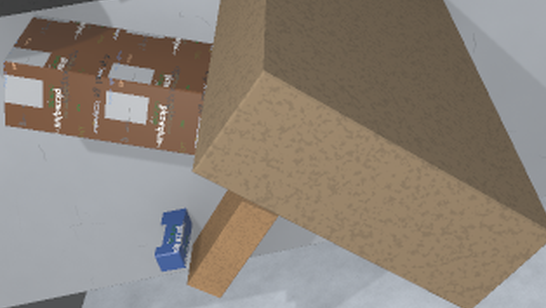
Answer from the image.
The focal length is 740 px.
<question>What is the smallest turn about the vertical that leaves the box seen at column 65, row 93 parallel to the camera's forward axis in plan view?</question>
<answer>Roughly 80 degrees.</answer>
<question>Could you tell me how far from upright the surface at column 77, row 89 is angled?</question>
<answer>Roughly 90 degrees.</answer>
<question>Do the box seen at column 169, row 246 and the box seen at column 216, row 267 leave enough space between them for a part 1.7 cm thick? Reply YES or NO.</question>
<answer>NO.</answer>
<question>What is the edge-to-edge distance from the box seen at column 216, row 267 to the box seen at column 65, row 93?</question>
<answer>Roughly 4.6 cm.</answer>
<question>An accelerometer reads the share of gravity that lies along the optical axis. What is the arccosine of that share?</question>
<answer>Roughly 34 degrees.</answer>
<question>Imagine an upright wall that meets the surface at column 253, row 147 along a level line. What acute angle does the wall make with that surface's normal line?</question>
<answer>Roughly 0 degrees.</answer>
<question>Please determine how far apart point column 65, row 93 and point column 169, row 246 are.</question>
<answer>Roughly 14.8 cm.</answer>
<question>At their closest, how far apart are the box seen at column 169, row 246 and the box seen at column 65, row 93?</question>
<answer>Roughly 9.4 cm.</answer>
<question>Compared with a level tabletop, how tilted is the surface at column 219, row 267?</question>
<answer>Roughly 0 degrees.</answer>
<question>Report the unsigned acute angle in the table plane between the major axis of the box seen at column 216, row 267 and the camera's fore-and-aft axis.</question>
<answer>Roughly 28 degrees.</answer>
